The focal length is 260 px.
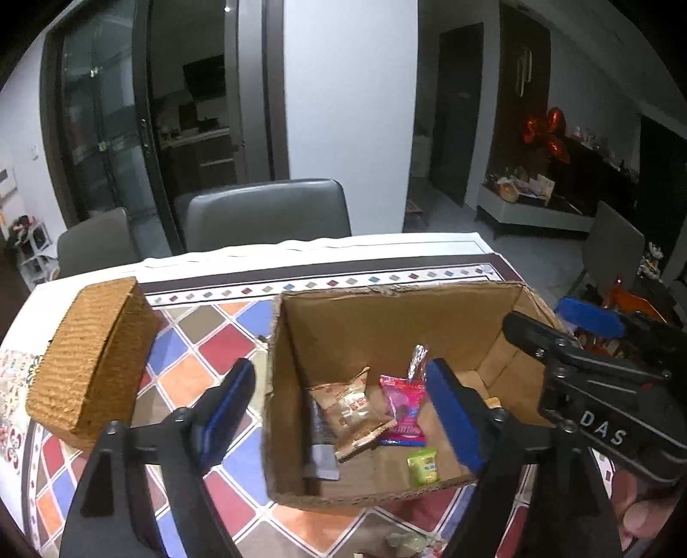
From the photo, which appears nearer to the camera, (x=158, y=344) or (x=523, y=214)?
(x=158, y=344)

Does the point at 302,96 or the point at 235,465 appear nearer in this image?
the point at 235,465

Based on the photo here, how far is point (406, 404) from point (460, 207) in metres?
2.806

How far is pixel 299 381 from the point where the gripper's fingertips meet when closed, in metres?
0.146

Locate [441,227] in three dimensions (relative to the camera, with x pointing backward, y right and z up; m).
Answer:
(-2.153, 0.884, 0.563)

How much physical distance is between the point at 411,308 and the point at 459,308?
48 mm

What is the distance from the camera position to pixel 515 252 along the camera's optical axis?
189.7cm

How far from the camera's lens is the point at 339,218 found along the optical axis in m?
0.565

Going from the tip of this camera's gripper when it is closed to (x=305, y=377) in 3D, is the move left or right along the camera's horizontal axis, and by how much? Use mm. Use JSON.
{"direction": "left", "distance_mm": 36}

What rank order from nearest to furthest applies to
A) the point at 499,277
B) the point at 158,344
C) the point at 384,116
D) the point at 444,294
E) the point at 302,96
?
the point at 444,294, the point at 158,344, the point at 499,277, the point at 302,96, the point at 384,116

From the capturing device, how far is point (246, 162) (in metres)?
1.288

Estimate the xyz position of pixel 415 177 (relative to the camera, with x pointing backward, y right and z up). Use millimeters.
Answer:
(-3230, 1019, 1538)

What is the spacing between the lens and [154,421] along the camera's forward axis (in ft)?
0.796

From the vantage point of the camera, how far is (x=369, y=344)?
0.240 m

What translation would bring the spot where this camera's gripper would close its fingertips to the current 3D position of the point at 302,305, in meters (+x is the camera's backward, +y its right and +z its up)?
(-0.072, -0.029, 0.024)

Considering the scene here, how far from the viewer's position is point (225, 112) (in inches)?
98.91

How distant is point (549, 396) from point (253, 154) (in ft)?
4.847

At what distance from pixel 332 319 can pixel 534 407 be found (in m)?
0.220

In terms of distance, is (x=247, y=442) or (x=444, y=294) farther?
(x=247, y=442)

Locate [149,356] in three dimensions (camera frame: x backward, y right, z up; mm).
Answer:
(-316, -289, -99)

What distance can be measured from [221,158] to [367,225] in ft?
7.890

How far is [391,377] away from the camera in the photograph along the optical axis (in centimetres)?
28.2

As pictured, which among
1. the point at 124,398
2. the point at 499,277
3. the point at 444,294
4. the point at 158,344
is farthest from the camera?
the point at 499,277

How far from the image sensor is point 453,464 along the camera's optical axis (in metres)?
0.214

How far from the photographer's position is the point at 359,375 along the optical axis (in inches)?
9.95

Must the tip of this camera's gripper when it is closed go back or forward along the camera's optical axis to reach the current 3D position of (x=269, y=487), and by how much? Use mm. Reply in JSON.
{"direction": "back", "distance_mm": 37}

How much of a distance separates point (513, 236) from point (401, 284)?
235.3 cm
